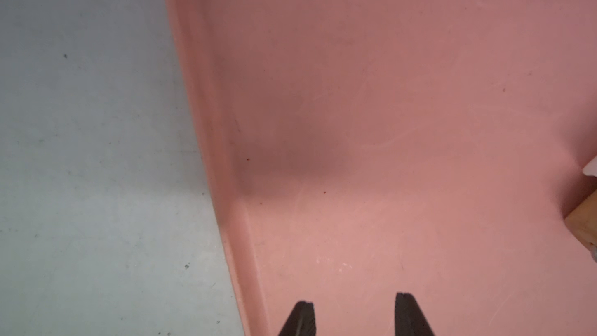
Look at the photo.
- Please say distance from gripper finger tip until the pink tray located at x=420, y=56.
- 10.8 cm
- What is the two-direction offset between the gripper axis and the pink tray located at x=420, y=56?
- 4.1 cm right, then 6.6 cm up
